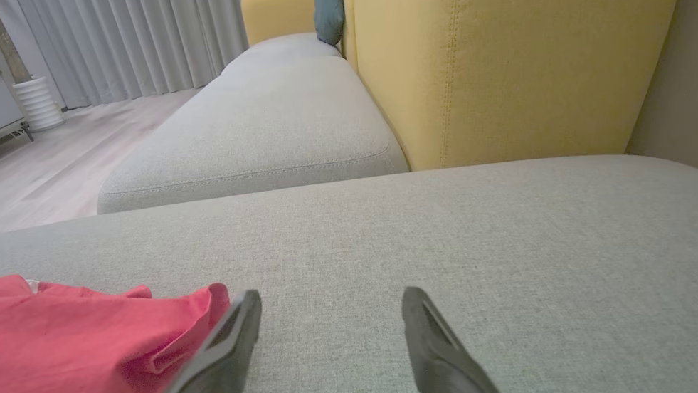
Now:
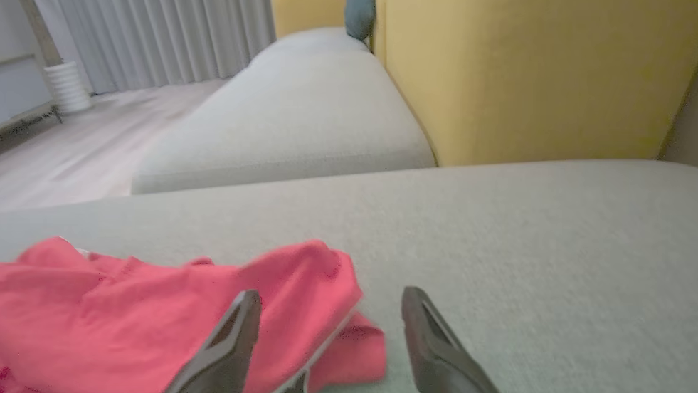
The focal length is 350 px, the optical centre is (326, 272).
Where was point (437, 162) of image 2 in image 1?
[409, 166]
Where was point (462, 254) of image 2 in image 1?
[428, 265]
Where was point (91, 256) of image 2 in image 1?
[40, 287]
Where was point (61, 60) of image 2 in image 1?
[30, 76]
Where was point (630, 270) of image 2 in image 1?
[599, 273]
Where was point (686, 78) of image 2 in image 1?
[649, 71]
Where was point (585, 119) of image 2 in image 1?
[551, 117]
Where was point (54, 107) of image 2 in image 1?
[24, 124]
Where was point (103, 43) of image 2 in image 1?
[73, 57]
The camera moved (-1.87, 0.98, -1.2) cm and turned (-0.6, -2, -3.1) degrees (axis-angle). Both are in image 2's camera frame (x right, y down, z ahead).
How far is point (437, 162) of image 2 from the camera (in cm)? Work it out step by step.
Match in image 1: (409, 166)
Lens distortion: small
With the camera's turn undone = (409, 166) rotated by (0.6, 2, 3.1) degrees = (428, 166)
Disparity in x = 428 − 437 = -9 px, too small to triangulate
Depth ≈ 63.1 cm
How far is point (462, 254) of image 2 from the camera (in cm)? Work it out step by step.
Match in image 1: (428, 265)
Lens distortion: small
With the camera's turn undone = (428, 265) rotated by (0.6, 2, 3.1) degrees = (442, 267)
Disparity in x = 442 − 462 = -20 px
Pixels from centre = 442 − 326 = 116 px
Depth = (focal length × move right − pixels from centre × move ahead) ÷ disparity = (350 × (-1.87) − 116 × (-1.2)) ÷ (-20) = (-654.5 − (-139.2)) ÷ (-20) = -515.3 ÷ (-20) = 25.8 cm
